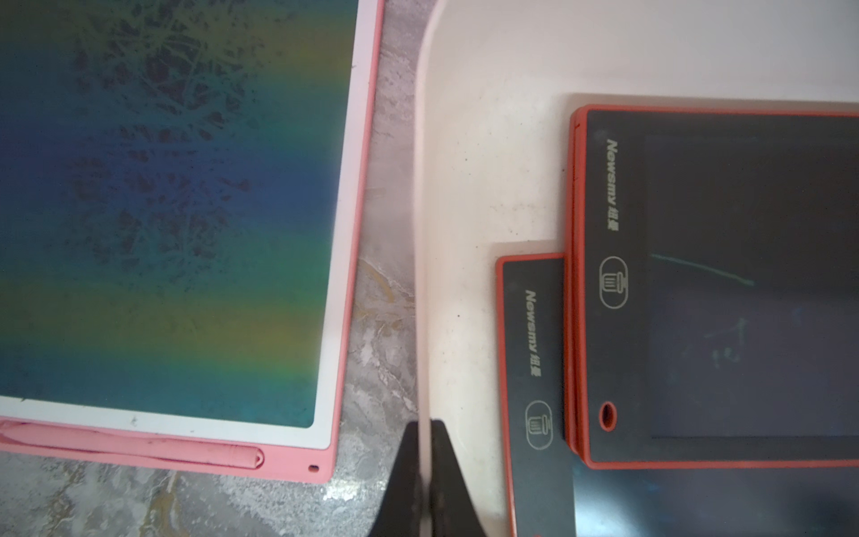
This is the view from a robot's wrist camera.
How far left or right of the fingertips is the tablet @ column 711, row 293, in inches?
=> Right by 5.0 inches.
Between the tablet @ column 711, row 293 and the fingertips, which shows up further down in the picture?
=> The fingertips.
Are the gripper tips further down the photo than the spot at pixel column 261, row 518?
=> No.
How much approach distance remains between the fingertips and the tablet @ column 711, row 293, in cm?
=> 5.1 centimetres.
